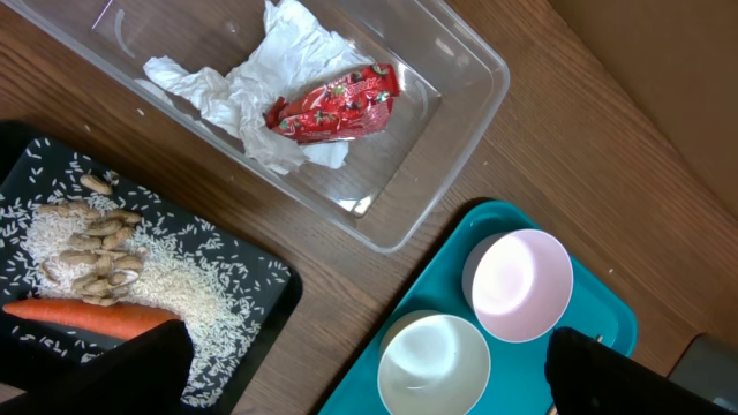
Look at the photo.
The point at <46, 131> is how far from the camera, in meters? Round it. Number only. 0.31
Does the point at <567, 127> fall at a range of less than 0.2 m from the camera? No
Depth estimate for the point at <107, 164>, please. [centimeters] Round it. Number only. 32
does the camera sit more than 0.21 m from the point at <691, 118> Yes
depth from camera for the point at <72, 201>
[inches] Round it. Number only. 12
